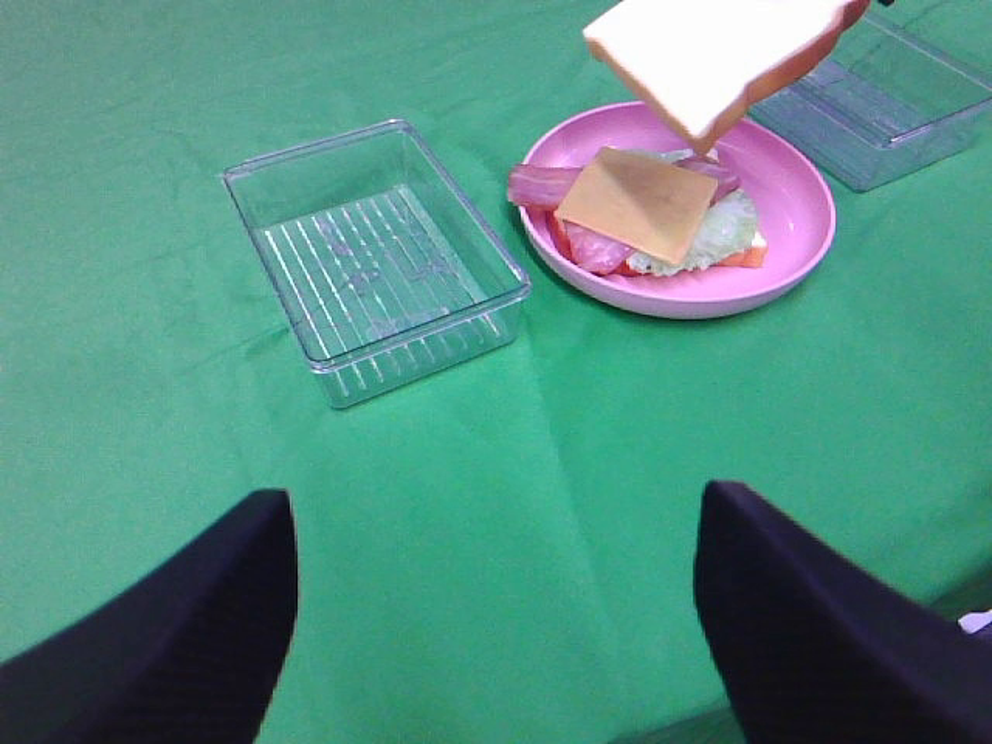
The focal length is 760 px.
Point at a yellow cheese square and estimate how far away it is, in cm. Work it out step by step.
Pixel: (645, 202)
Opposite edges: (578, 175), (699, 223)
Span in the image = sqrt((699 - 578)^2 + (223 - 175)^2) = 130 px
Physical span ≈ 8.4 cm
Depth = focal length * physical span / span in the image = 760 * 8.4 / 130 = 49.1 cm
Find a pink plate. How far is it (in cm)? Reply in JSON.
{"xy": [786, 186], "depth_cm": 54.3}
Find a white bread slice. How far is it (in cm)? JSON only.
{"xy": [701, 61], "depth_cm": 38.1}
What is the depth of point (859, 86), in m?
0.651
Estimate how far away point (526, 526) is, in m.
0.388
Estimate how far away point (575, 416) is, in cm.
43.2
